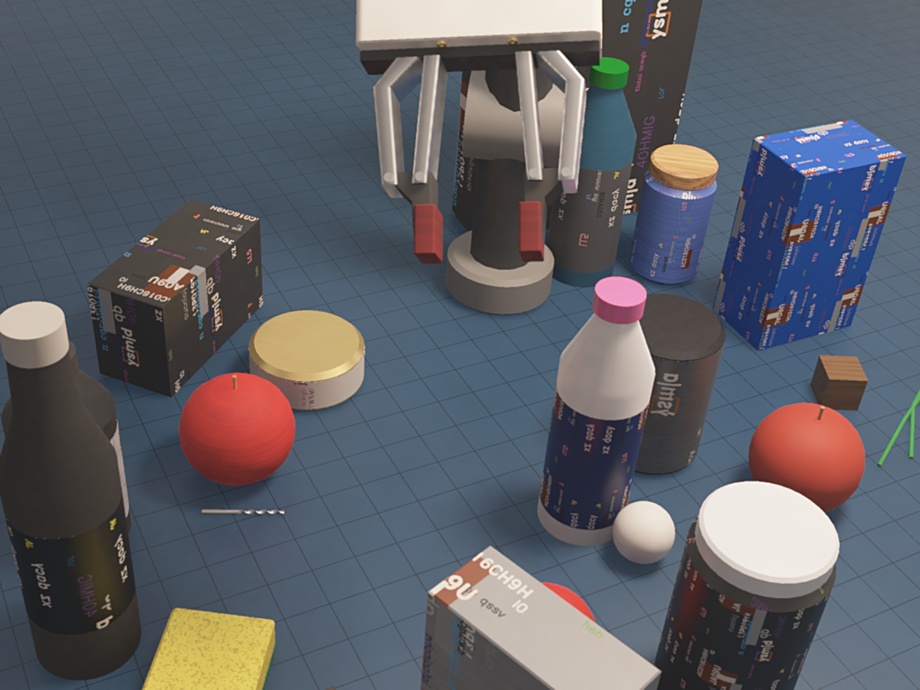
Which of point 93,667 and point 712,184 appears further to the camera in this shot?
point 712,184

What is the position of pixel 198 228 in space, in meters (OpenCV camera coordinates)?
(-0.199, -0.089, 0.914)

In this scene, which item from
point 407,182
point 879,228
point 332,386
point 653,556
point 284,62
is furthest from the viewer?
point 284,62

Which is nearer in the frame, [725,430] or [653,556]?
[653,556]

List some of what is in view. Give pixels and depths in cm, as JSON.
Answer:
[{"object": "can", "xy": [309, 358], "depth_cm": 87.2}, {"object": "bottle", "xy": [64, 507], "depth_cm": 60.0}]

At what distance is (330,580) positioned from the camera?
752 millimetres

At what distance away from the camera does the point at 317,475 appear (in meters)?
0.826

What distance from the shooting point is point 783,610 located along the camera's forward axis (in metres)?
0.606

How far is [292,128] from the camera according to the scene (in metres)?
1.227

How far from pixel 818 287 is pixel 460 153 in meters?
0.330

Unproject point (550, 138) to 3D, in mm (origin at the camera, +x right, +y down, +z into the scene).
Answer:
(67, -154, 898)

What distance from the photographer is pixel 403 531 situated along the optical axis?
790 mm

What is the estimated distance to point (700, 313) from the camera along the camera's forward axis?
819mm

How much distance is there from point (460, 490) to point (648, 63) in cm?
43.8

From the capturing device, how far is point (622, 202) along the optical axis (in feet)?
3.274

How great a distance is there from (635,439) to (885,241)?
1.652 feet

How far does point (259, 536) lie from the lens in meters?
0.778

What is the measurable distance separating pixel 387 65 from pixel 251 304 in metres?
0.408
